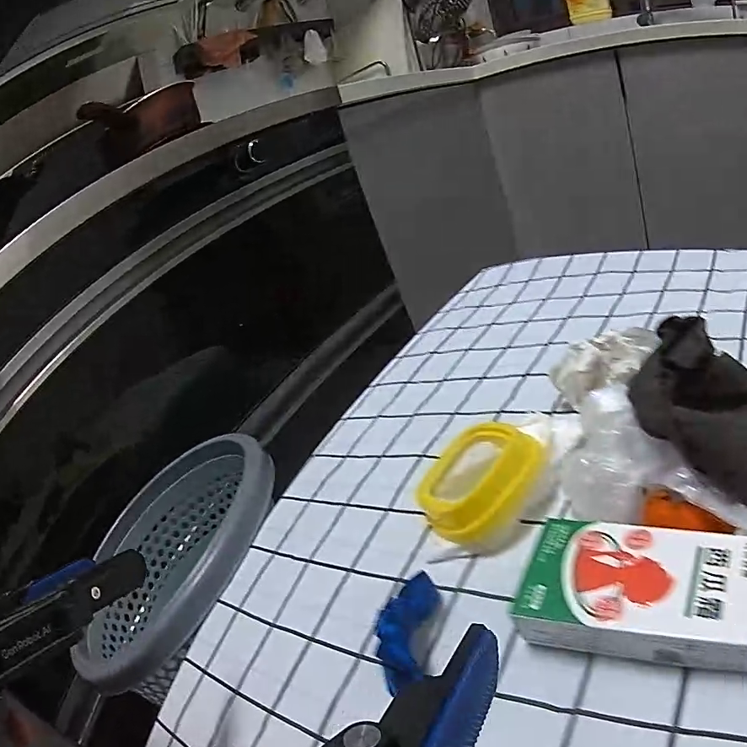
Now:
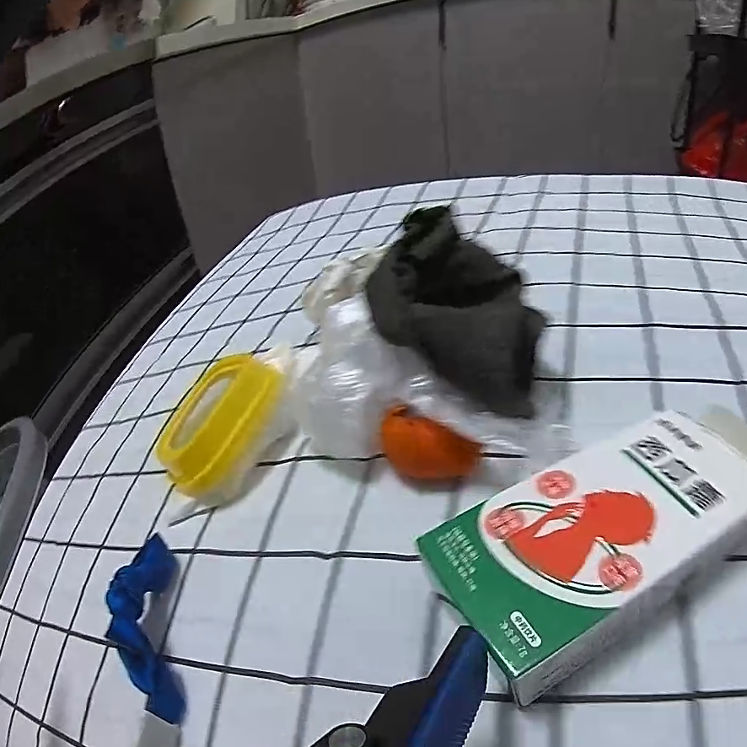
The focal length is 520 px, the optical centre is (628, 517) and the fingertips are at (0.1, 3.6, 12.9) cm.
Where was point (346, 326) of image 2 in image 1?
[608, 414]
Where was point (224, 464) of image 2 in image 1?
[492, 520]
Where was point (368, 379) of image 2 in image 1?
[637, 468]
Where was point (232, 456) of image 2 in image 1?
[500, 514]
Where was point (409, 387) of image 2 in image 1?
[674, 477]
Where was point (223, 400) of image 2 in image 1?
[493, 467]
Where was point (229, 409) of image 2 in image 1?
[500, 474]
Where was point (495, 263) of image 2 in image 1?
[745, 374]
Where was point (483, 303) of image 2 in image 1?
[734, 409]
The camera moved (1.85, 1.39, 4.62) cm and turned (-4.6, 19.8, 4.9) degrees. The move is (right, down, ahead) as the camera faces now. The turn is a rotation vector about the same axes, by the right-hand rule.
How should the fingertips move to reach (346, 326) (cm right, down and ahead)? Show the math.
Same point in image 1: (608, 414)
Lens distortion: too large to triangulate
Depth by eye ≈ 18.6 cm
Right of the camera ≈ -11.9 cm
Down from the camera ≈ -8.1 cm
Offset = (right, down, depth) − fingertips = (-11.9, -8.1, 18.6) − (0.1, 3.6, 12.9) = (-12.0, -11.7, 5.7) cm
Between the fingers? no
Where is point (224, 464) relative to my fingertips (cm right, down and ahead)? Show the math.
Same point in image 1: (492, 520)
Lens distortion: too large to triangulate
Depth by eye ≈ 16.2 cm
Right of the camera ≈ -16.3 cm
Down from the camera ≈ -2.1 cm
Offset = (right, down, depth) − fingertips = (-16.3, -2.1, 16.2) − (0.1, 3.6, 12.9) = (-16.4, -5.7, 3.3) cm
Between the fingers? no
